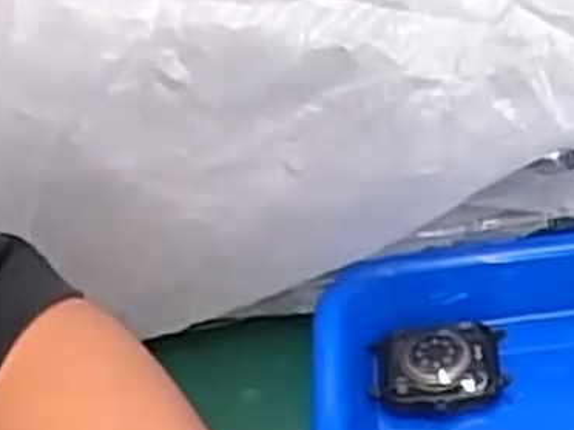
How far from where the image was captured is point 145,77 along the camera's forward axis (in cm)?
35.2

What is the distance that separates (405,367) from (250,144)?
0.096m

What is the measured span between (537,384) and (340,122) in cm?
14.2

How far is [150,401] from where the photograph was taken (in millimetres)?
294

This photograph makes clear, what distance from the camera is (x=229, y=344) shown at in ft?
1.347

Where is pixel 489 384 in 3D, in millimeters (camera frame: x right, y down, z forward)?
(71, 60, 358)

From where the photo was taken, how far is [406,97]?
1.129 ft

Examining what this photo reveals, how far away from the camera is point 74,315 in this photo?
0.320 meters

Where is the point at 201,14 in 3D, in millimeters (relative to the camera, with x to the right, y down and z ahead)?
(-29, -68, 350)

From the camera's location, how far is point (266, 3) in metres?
0.348

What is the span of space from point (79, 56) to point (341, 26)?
0.088 metres

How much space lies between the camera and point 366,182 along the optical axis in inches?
13.95

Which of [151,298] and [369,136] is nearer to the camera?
[369,136]

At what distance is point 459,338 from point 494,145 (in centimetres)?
7.6

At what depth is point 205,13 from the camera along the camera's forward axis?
0.351m

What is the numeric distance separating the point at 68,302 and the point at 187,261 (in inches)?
2.36

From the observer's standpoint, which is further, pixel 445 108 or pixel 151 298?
pixel 151 298

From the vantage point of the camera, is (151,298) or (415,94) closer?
(415,94)

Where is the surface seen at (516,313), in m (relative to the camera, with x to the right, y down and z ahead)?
(0.087, 0.038, 0.386)

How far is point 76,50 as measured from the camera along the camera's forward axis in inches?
13.89

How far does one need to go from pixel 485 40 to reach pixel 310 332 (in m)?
0.129
